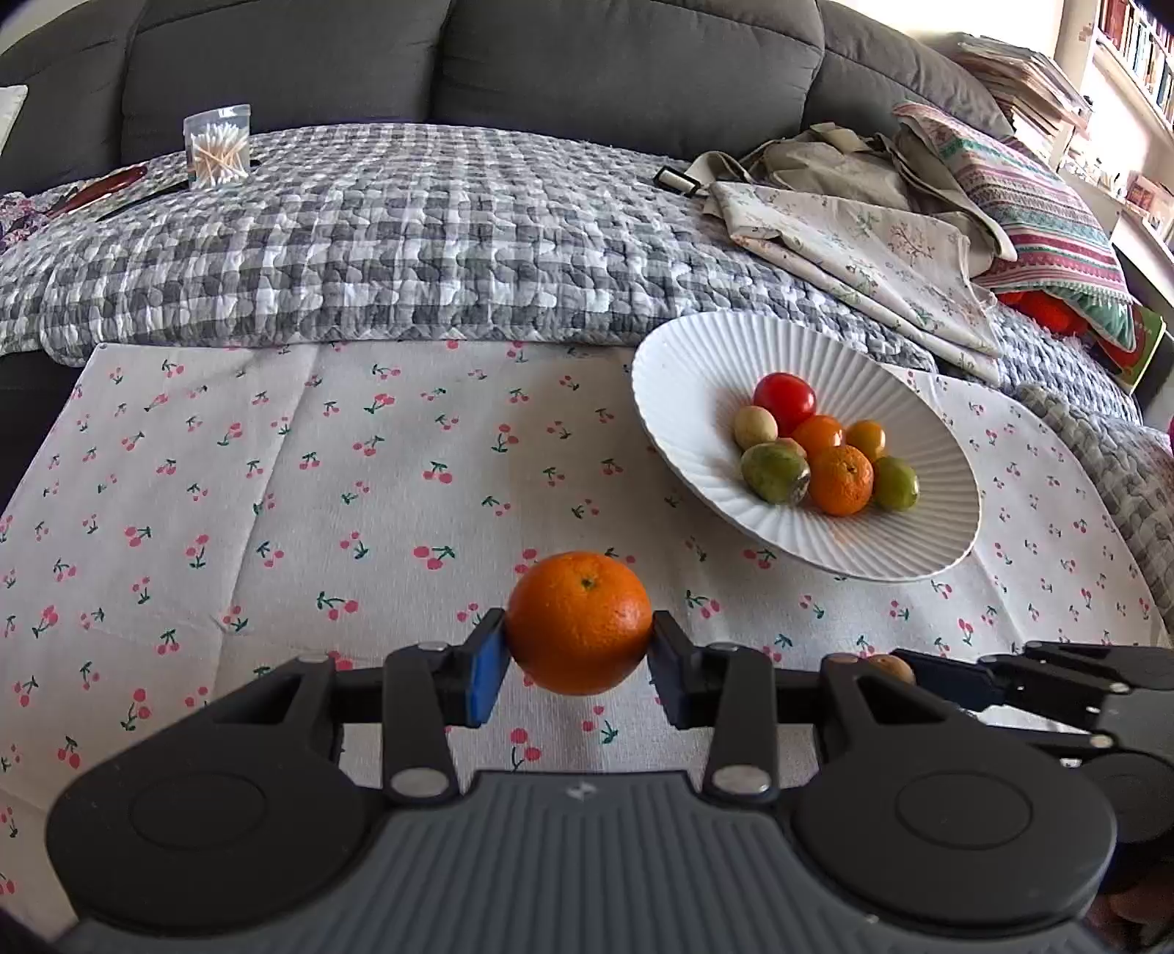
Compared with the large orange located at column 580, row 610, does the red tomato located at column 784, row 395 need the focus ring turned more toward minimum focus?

no

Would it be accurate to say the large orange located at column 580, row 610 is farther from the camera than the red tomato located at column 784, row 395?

no

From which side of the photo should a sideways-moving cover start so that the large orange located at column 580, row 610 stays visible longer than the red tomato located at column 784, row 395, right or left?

right

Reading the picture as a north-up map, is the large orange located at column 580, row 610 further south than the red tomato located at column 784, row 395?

yes

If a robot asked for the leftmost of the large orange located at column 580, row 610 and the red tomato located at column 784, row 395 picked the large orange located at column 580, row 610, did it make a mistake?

no

